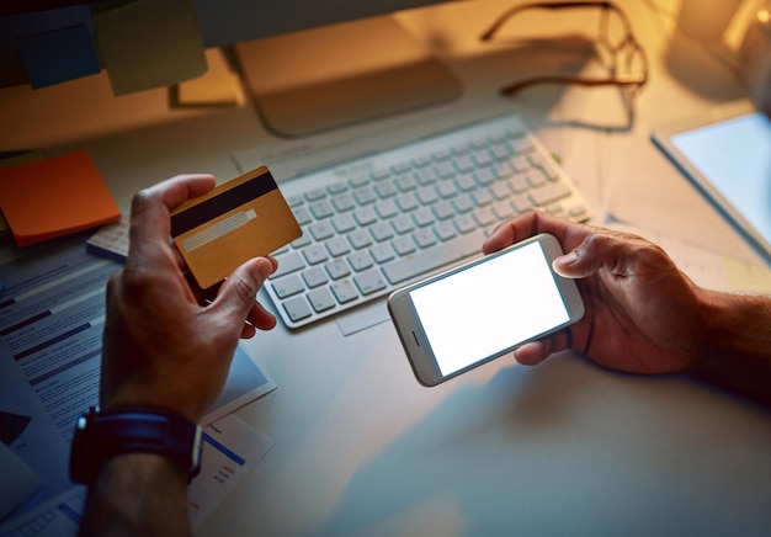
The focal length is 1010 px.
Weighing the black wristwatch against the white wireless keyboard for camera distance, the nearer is the black wristwatch.
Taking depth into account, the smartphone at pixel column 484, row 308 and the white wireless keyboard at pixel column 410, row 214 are thirteen centimetres apart.
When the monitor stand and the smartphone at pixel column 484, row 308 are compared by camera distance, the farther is the monitor stand.
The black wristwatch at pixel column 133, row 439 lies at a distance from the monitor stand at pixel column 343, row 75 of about forty-five centimetres.
